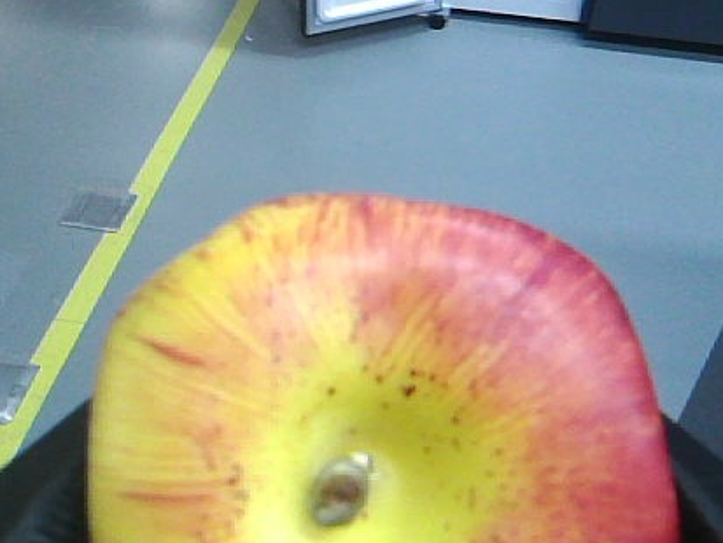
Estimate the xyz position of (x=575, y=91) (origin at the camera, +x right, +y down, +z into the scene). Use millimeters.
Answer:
(515, -433, 2062)

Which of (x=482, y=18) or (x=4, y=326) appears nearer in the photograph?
(x=4, y=326)

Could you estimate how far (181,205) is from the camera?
67.97 inches

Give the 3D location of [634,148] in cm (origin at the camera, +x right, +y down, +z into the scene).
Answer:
(60.8, -27.5, 190.9)

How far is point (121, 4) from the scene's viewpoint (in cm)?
231.1

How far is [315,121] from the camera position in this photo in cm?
194.2

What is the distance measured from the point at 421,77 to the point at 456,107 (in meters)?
0.146

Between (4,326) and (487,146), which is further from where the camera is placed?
(487,146)

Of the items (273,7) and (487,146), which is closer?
(487,146)

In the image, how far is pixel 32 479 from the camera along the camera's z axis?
0.092 m

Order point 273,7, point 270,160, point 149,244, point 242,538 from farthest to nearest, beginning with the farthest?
point 273,7 > point 270,160 > point 149,244 > point 242,538

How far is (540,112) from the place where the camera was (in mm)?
1998

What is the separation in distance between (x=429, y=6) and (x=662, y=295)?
3.406 ft

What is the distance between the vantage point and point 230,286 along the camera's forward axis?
0.094 m

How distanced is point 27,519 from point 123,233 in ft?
5.365

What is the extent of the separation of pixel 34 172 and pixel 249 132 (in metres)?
0.453

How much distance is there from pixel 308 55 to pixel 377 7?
0.210m

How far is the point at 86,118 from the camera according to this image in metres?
1.933

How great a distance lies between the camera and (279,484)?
90 mm

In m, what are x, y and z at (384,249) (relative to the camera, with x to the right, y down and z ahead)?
(0.003, -0.002, 0.096)

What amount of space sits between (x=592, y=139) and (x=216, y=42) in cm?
96.6

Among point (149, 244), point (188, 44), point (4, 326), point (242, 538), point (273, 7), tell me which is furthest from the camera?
point (273, 7)

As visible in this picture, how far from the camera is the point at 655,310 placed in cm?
156.2
